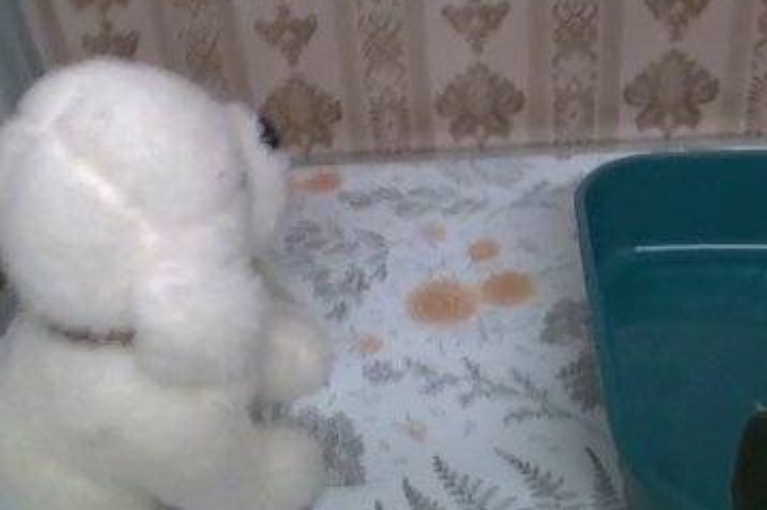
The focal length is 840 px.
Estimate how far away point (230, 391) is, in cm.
34.3
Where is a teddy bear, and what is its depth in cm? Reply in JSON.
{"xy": [133, 187], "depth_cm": 29.8}
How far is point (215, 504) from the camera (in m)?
0.359
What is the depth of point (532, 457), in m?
0.399
